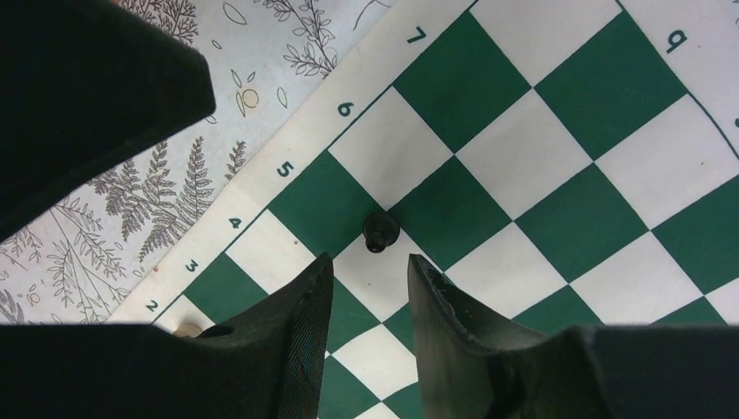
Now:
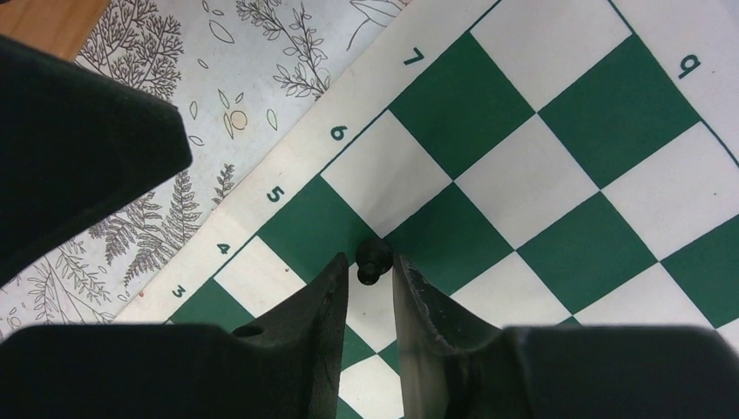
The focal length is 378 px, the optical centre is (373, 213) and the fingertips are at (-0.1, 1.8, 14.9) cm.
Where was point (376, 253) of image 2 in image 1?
[382, 224]
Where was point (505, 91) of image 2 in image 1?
[502, 67]
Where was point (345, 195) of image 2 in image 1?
[352, 170]
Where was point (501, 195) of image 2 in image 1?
[499, 168]
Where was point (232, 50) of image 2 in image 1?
[244, 31]
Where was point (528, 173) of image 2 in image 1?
[525, 146]
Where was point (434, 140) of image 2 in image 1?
[436, 116]
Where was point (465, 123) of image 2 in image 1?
[465, 98]
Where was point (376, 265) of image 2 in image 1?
[383, 235]
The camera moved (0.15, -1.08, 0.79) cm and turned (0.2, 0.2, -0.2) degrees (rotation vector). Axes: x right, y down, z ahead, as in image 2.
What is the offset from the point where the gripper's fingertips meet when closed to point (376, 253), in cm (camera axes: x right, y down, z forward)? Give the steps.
Same point in image 1: (382, 224)
Lens distortion: small
Without the rotation = (382, 224) rotated by (-0.2, -0.2, 0.2) degrees = (381, 225)
Shift in y = 225 - 253 = -28 px
Pixels from centre = 225 - 213 = 12 px
Depth = (focal length * move down - pixels from centre * move ahead) / shift = (378 * (-1.08) - 12 * 0.79) / (-28) = (-408.24 - 9.48) / (-28) = -417.72 / (-28) = 14.9 cm
Right of the camera = (x - centre x) * depth / focal length = (376 - 373) * 14.9 / 378 = 0.1 cm
Down from the camera = (y - centre y) * depth / focal length = (253 - 213) * 14.9 / 378 = 1.6 cm
From the fingertips = (right, down, depth) - fingertips = (0.1, 1.6, 14.9) - (-0.1, 1.8, 14.9) = (0.2, -0.2, 0.0) cm
Is that point where the fingertips would close? yes
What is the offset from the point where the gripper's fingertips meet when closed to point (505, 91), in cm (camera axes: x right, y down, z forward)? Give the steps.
Same point in image 1: (502, 67)
Lens distortion: small
Without the rotation = (502, 67) rotated by (-0.2, -0.2, 0.2) degrees = (501, 69)
Shift in y = 69 - 91 = -22 px
Pixels from centre = 69 - 213 = -144 px
Depth = (focal length * move down - pixels from centre * move ahead) / shift = (378 * (-1.08) - (-144) * 0.79) / (-22) = (-408.24 - (-113.76)) / (-22) = -294.48 / (-22) = 13.4 cm
Right of the camera = (x - centre x) * depth / focal length = (505 - 373) * 13.4 / 378 = 4.7 cm
Down from the camera = (y - centre y) * depth / focal length = (91 - 213) * 13.4 / 378 = -4.3 cm
From the fingertips = (right, down, depth) - fingertips = (4.7, -4.3, 13.4) - (-0.1, 1.8, 14.9) = (4.8, -6.1, -1.5) cm
Is that point where the fingertips would close? no
